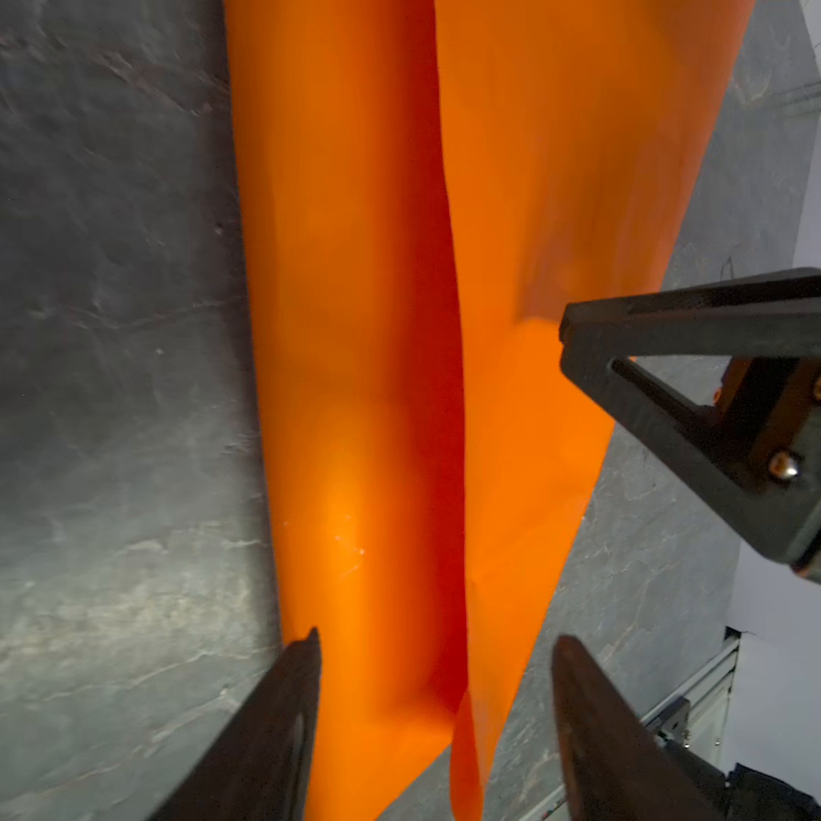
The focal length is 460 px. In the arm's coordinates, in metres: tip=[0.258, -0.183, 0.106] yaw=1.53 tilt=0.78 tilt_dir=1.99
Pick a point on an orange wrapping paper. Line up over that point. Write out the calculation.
Orange wrapping paper: at (560, 115)
Spot straight below the gripper: (240, 526)
Gap right in the image ≈ 0.089 m
Gap up in the image ≈ 0.130 m
Image right, in the arm's axes = (cos(yaw), sin(yaw)) = (cos(1.53), sin(1.53)) = (0.041, 0.999)
Image up, in the arm's axes = (-sin(yaw), cos(yaw)) = (-0.999, 0.041)
Move = gap right * image right + gap up * image up = 0.089 * (0.041, 0.999) + 0.130 * (-0.999, 0.041) = (-0.126, 0.094) m
Goal = tip + move = (0.258, -0.183) + (-0.126, 0.094) = (0.132, -0.089) m
Length of the move = sqrt((-0.126)^2 + 0.094^2) = 0.157 m
Lined up to begin with (within 0.02 m)? 0.157 >= 0.02, so no
